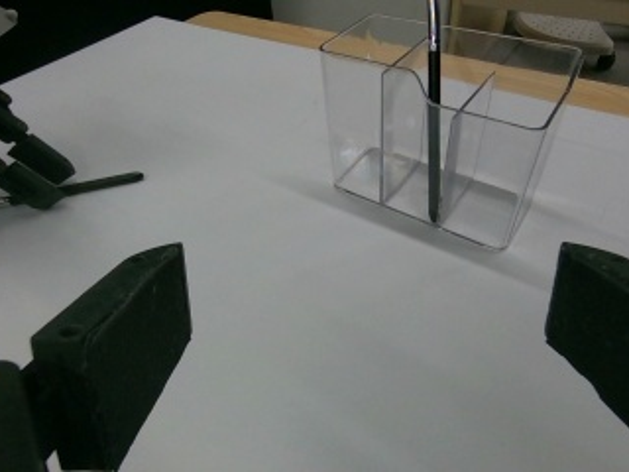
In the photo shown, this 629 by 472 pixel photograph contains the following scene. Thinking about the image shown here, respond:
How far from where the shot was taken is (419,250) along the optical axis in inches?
10.21

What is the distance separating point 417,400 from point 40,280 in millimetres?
241

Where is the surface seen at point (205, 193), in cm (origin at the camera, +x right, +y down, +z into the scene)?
(-8.1, -3.1, 31.9)

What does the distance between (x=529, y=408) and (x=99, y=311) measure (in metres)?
0.189

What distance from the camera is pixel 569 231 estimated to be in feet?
0.846

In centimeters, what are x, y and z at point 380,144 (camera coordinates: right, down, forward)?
(4.0, -5.5, 25.4)

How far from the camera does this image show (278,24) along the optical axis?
602 millimetres

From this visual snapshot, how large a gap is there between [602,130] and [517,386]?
0.240 meters

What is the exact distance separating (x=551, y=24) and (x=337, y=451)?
187.6 centimetres

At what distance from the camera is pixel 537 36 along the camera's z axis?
1569 millimetres

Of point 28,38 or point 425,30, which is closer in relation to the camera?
point 425,30

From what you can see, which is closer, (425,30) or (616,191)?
(425,30)

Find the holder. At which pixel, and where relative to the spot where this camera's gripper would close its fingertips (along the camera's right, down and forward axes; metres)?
(492, 148), offset (0.076, -0.052, 0.097)

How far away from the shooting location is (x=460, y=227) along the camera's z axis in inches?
10.14

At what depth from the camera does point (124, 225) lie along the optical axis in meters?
0.305

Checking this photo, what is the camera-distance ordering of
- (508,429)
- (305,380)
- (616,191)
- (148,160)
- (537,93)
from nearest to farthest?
1. (508,429)
2. (305,380)
3. (537,93)
4. (616,191)
5. (148,160)

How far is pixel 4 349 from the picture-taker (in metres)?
0.241

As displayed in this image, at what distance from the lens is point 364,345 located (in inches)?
8.63
